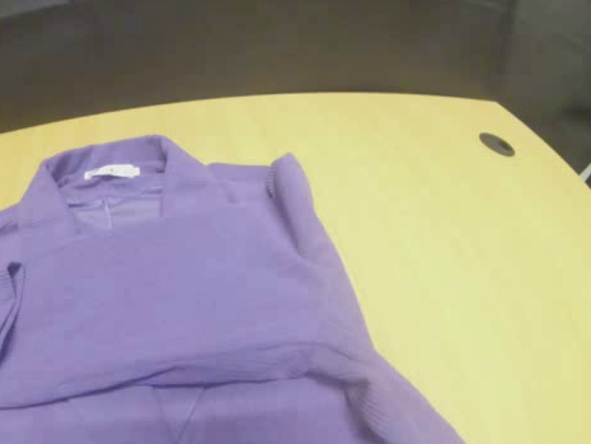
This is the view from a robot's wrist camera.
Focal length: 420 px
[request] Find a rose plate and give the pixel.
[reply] No rose plate in this image
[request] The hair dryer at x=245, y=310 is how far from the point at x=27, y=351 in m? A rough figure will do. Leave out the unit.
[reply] Not in view
